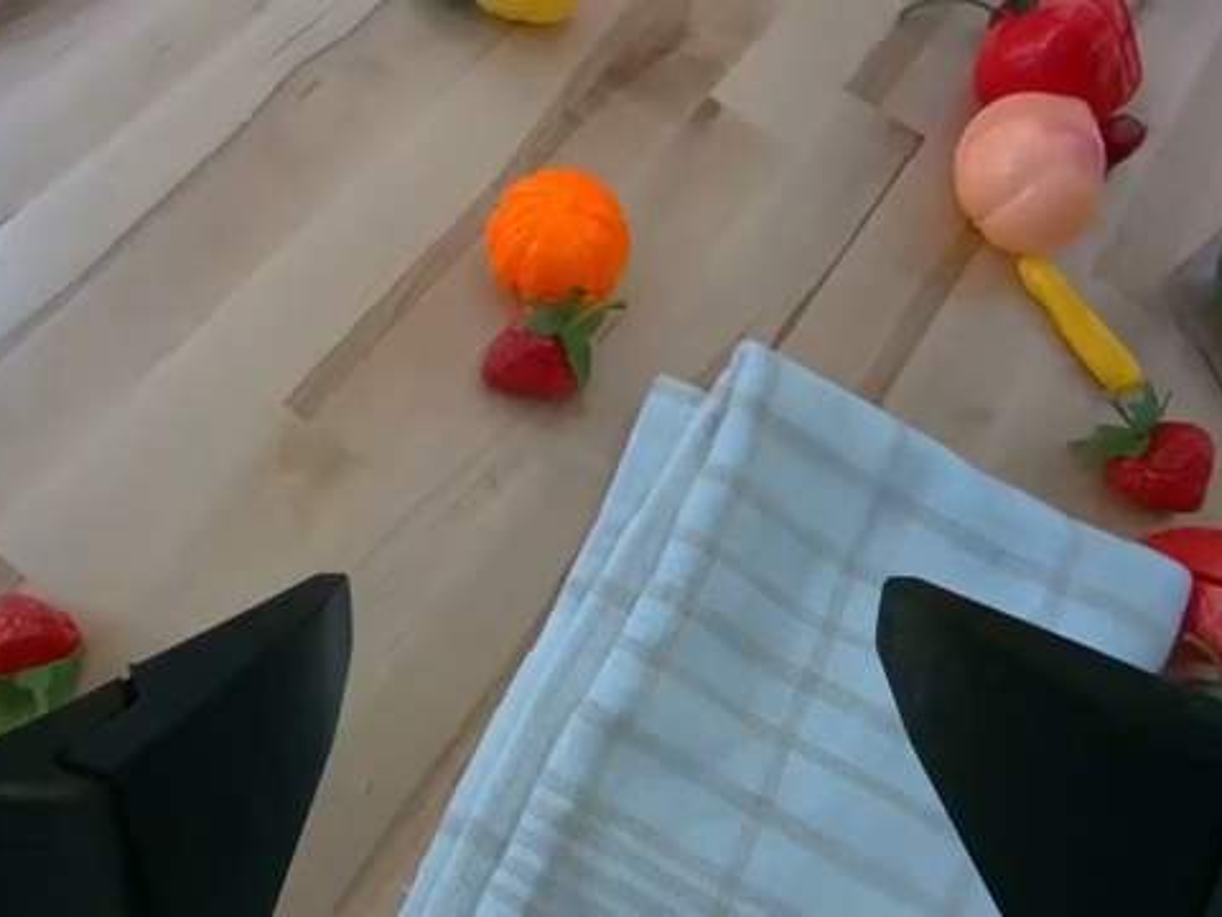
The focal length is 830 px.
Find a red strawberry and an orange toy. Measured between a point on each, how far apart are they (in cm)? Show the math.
Red strawberry: at (1157, 449), depth ≈ 28.8 cm
Orange toy: at (556, 227), depth ≈ 28.8 cm
Offset across the image ≈ 22.6 cm
Depth offset = 28.8 - 28.8 = 0.0 cm
Straight-line distance = √(offset across the image² + depth offset²) = √(22.6² + 0.0²) = 22.6 cm
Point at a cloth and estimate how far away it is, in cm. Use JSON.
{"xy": [698, 780], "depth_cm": 23.5}
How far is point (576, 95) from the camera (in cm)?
35.5
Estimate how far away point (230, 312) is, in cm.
30.4
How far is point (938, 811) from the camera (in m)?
0.238
